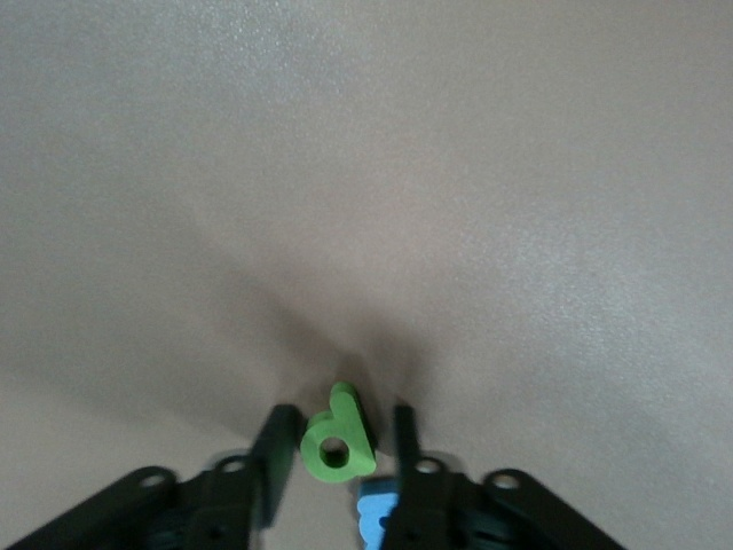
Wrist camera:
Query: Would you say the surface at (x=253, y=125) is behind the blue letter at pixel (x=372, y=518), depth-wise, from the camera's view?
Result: No.
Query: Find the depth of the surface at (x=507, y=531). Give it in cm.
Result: I'd say 10.1 cm.
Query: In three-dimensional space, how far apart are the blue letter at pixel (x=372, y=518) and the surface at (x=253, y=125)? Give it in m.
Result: Roughly 0.139 m in a straight line.
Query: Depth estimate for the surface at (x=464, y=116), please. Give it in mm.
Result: Depth: 135 mm.
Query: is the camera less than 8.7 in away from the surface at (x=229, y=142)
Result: Yes.
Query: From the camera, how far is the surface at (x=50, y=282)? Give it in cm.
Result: Around 14.7 cm.
